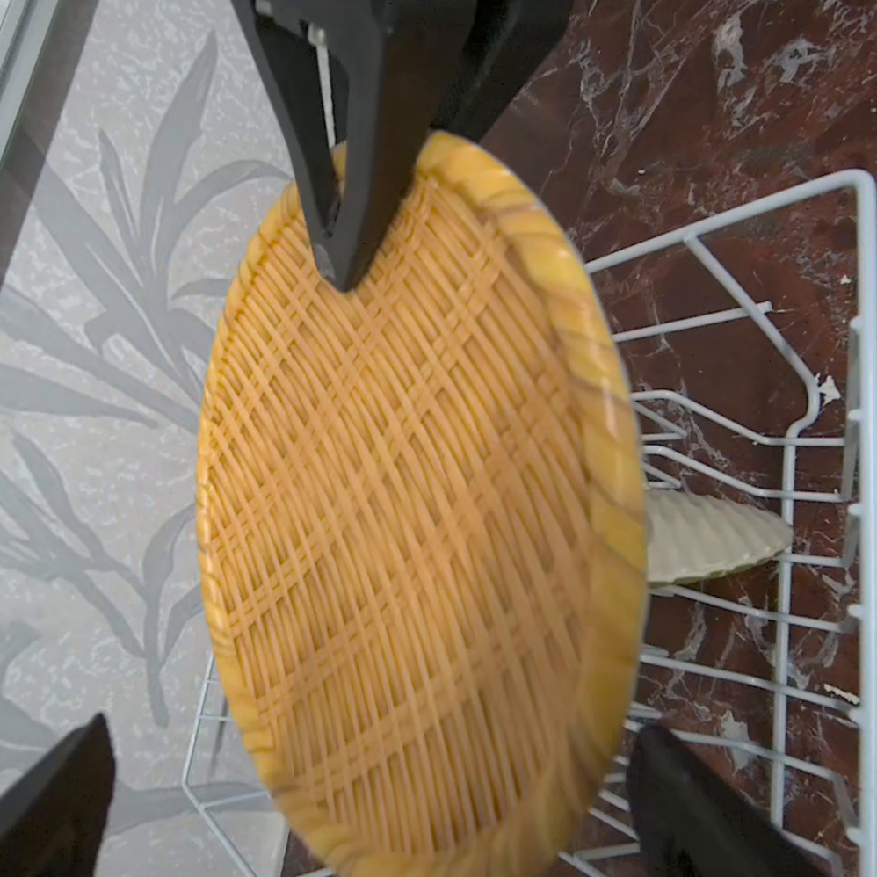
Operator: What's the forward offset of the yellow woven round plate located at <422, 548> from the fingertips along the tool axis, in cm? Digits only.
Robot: 5.4
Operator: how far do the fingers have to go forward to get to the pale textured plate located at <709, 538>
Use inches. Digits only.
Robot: 4.2
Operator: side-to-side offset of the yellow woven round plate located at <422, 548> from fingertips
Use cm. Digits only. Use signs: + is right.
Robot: 1.3
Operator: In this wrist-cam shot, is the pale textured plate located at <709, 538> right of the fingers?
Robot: yes
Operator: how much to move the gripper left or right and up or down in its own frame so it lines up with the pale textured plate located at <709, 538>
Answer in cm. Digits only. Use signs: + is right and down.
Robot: (12.0, 4.2)
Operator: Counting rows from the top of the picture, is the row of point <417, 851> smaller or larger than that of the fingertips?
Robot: larger
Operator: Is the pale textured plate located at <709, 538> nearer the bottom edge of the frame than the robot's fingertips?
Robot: no
